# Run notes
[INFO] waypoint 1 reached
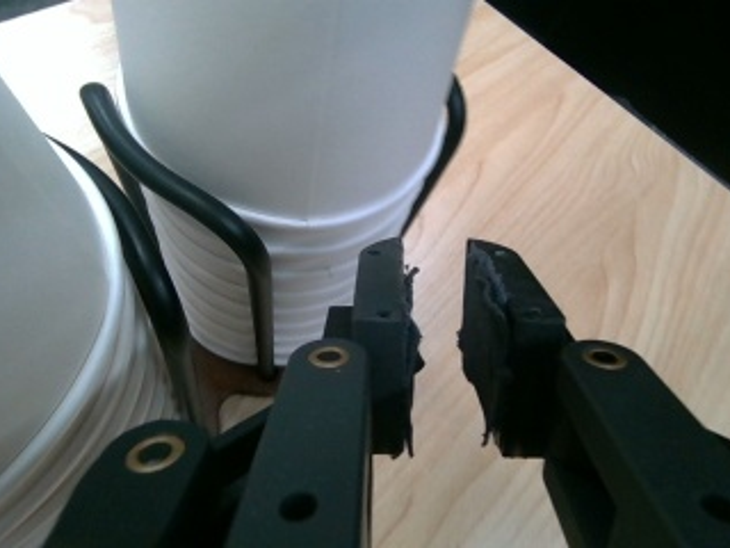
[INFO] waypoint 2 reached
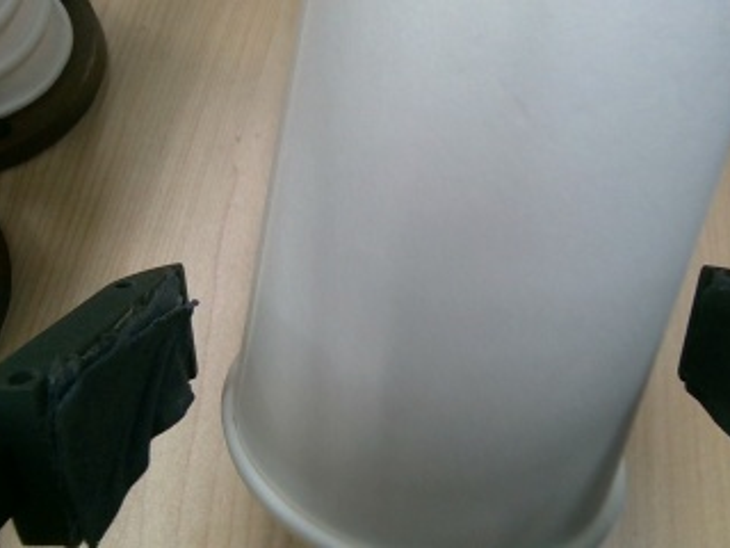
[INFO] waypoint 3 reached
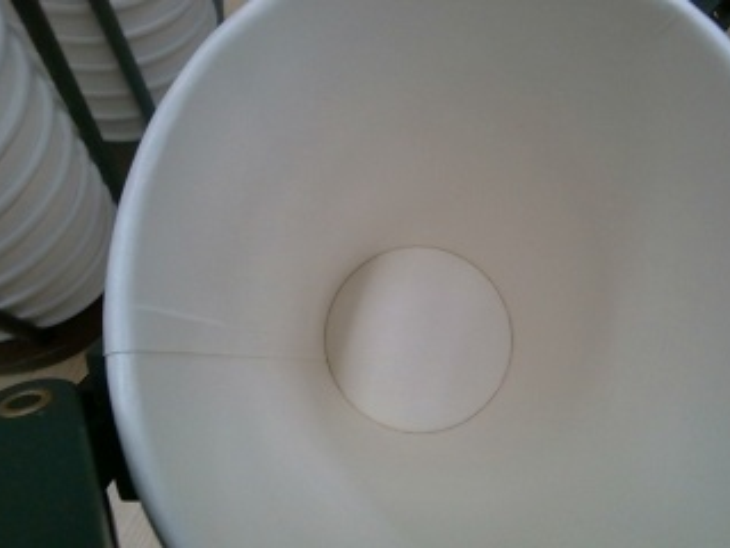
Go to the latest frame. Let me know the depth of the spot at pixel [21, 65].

About 13.8 cm.

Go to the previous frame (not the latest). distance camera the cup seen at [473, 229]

I'd say 5.3 cm.

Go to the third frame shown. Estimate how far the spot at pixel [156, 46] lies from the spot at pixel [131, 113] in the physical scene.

About 3.5 cm, straight-line.

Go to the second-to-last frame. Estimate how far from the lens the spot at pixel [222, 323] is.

17.8 cm.

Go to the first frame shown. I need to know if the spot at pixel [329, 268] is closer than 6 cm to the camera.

No.

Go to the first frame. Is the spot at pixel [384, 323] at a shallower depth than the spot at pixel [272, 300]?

Yes.

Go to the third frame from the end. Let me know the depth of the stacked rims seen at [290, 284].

The stacked rims seen at [290, 284] sits about 14.5 cm away.

